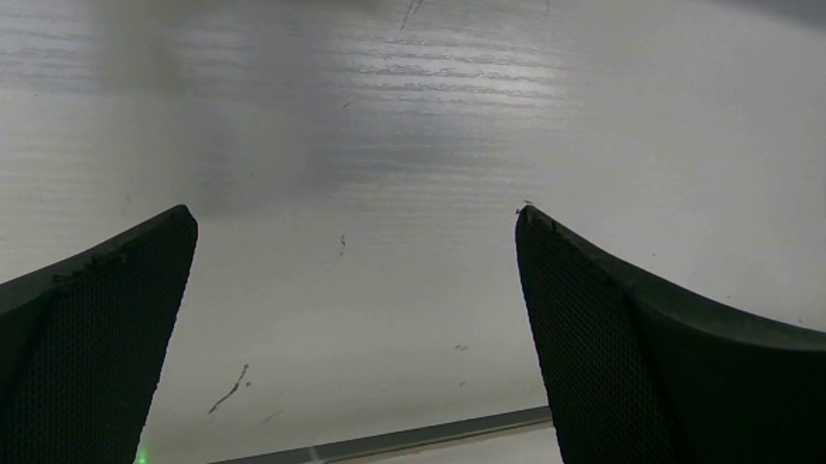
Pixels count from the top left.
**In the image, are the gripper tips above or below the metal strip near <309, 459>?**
Above.

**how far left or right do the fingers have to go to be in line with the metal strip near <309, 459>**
0.032 m left.

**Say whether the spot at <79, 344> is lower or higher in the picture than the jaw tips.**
Lower.

